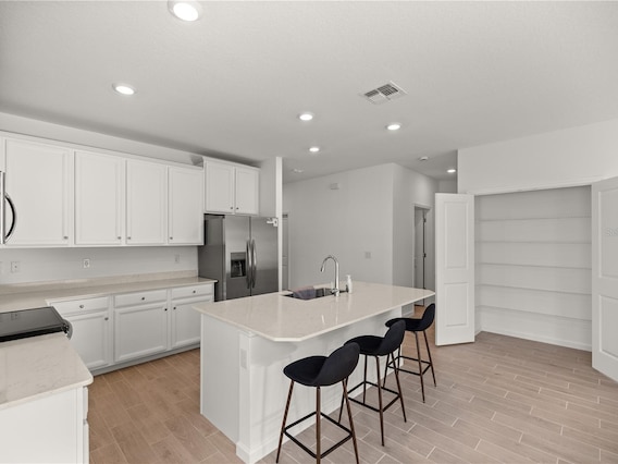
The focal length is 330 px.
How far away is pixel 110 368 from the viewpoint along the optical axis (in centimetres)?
342

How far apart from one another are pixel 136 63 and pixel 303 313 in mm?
2117

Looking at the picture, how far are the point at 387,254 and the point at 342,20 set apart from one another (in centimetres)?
411

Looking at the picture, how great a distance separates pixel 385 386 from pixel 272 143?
3.03 m

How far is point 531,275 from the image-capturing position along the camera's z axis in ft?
15.4

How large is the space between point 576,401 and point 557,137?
2.78 m

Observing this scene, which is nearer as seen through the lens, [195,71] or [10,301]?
[195,71]

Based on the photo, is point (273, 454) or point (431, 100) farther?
point (431, 100)

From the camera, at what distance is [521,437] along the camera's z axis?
2.42m

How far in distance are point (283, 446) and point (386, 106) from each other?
9.51ft

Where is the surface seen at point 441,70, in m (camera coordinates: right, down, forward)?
(0.96, -1.18, 2.46)

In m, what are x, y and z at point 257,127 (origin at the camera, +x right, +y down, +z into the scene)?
(-0.57, -1.14, 3.64)

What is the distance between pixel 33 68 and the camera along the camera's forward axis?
2301 mm

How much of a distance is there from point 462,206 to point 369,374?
2.61 m

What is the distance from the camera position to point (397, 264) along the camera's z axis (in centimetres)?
561

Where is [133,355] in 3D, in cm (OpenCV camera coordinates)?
(-190, 133, 352)

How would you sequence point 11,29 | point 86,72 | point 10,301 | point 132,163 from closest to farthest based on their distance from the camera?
point 11,29 < point 86,72 < point 10,301 < point 132,163

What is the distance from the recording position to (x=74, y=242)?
334 centimetres

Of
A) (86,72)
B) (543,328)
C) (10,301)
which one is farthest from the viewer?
(543,328)

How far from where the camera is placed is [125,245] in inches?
146

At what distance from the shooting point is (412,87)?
2.74 metres

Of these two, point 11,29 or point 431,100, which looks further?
point 431,100

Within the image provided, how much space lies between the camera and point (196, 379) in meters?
3.25
